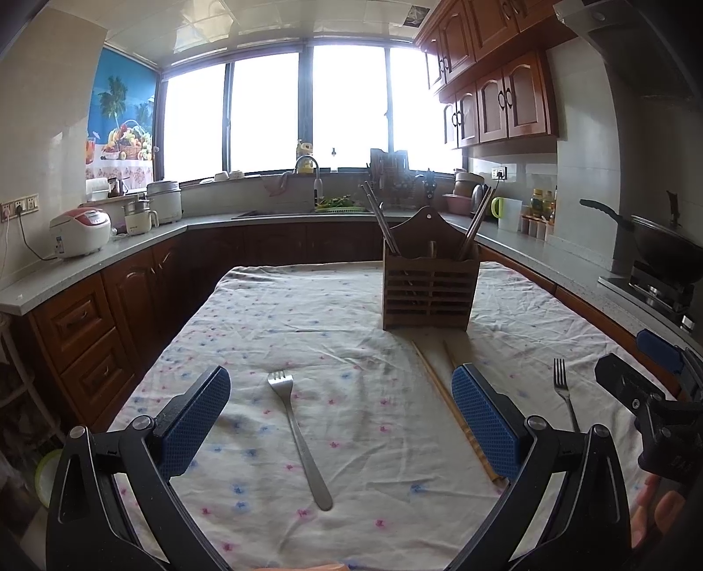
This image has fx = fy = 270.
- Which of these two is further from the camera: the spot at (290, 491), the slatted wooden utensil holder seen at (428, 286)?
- The slatted wooden utensil holder seen at (428, 286)
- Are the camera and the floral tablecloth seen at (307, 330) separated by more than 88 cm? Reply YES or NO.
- NO
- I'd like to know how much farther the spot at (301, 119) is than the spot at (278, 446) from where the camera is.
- Approx. 161.0 cm
